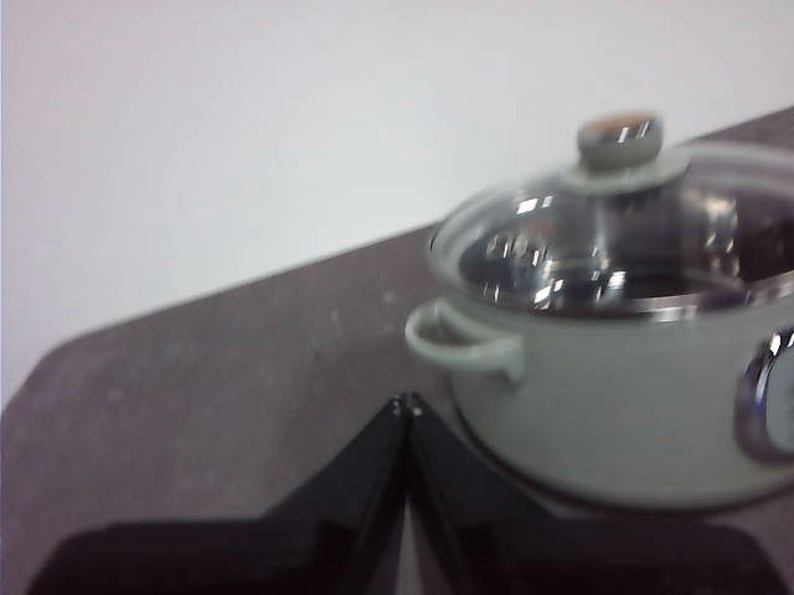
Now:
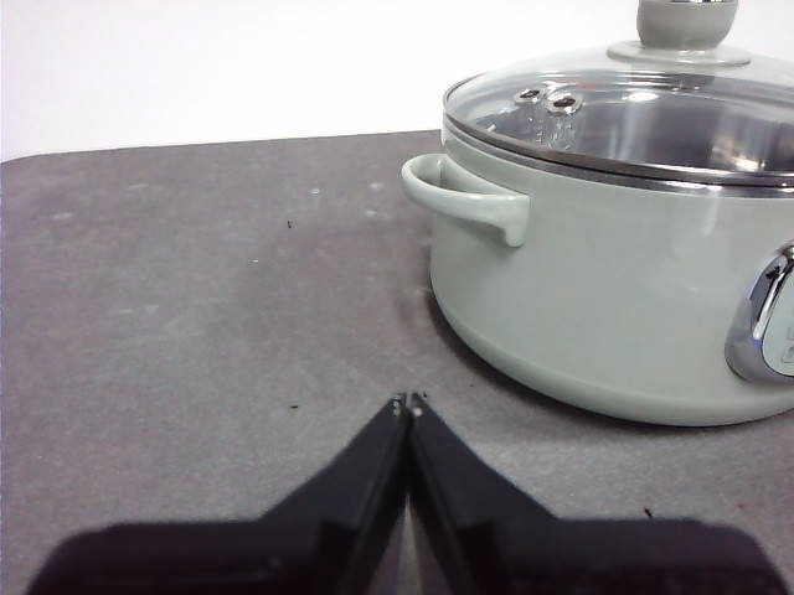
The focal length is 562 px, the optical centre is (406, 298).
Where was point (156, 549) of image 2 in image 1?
on the gripper
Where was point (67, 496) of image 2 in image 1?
out of view
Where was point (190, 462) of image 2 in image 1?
out of view
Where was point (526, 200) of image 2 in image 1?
[518, 339]
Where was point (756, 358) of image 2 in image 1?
[766, 440]
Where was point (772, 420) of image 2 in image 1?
out of view
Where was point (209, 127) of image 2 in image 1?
[227, 271]
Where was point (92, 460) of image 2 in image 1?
out of view
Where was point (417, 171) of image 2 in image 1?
[419, 328]
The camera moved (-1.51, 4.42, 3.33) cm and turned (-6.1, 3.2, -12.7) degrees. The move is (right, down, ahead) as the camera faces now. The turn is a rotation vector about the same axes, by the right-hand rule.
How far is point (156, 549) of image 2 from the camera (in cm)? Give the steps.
Match in image 1: it moves with the camera, so can't triangulate
Depth ≈ 5.4 cm
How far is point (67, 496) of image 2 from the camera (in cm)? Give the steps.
Match in image 1: out of view, so can't triangulate
Depth ≈ 25.7 cm
